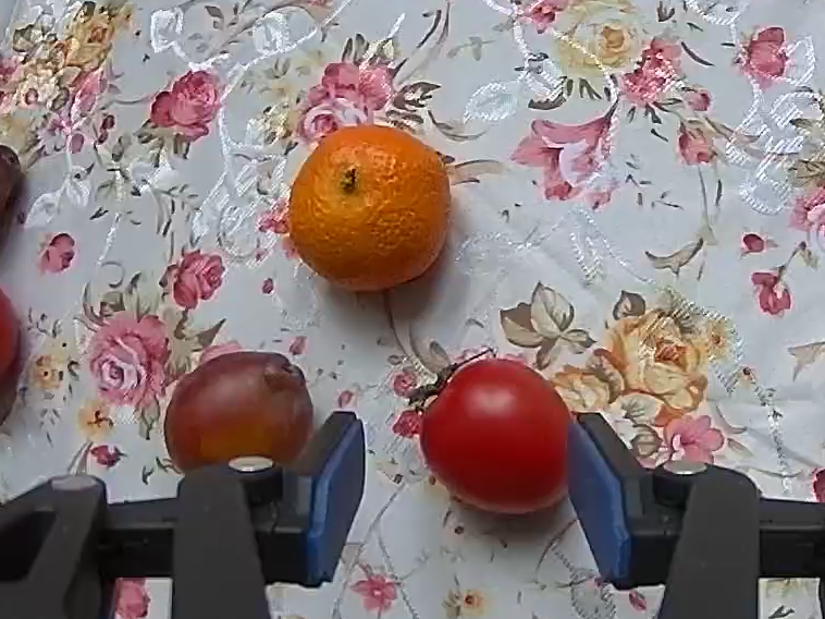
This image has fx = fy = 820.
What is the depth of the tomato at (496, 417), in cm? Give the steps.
Actual span ~ 3.5 cm
Edge pixels: (487, 513), (502, 357)
Span in pixels = sqrt((502 - 487)**2 + (513 - 357)**2) = 157 px
Depth = focal length * actual span / span in pixels = 820 * 3.5 / 157 = 18.3 cm
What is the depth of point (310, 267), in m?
0.192
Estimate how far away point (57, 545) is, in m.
0.071
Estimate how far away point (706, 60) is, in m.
0.207
